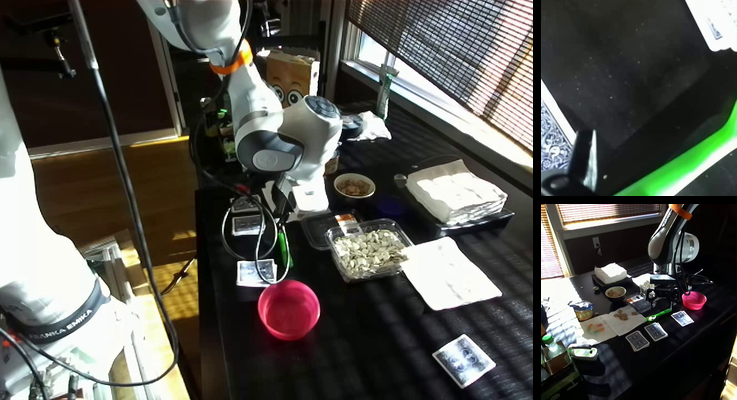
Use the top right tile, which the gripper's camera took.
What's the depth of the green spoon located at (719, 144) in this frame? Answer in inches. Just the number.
8
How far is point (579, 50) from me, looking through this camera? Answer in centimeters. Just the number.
20
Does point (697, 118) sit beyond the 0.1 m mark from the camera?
yes
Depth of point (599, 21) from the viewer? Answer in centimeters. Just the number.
20
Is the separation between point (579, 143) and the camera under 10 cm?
no
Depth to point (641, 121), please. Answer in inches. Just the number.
8
